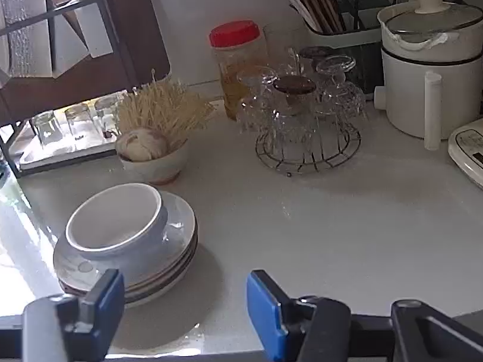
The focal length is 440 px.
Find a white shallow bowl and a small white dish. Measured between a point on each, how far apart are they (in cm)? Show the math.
White shallow bowl: at (122, 218), depth ≈ 55.2 cm
Small white dish: at (141, 267), depth ≈ 47.7 cm
Difference in the image plane ≈ 5.6 cm
Depth difference = 55.2 - 47.7 = 7.5 cm
Total distance = √(difference in the image plane² + depth difference²) = √(5.6² + 7.5²) = 9.4 cm
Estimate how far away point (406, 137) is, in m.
0.636
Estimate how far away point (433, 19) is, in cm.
53.0
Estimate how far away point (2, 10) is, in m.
0.679
